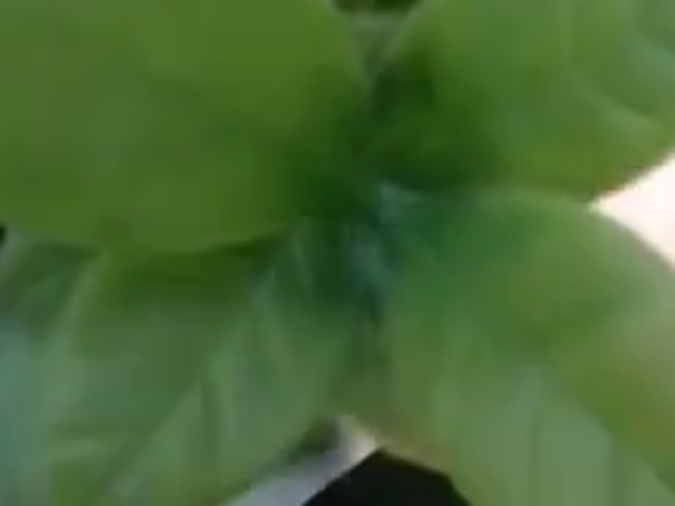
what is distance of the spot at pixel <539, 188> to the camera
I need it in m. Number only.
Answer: 0.064
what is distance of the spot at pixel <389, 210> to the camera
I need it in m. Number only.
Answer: 0.069
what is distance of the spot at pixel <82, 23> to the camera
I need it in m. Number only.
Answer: 0.059
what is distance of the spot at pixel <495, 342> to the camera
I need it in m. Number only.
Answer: 0.062
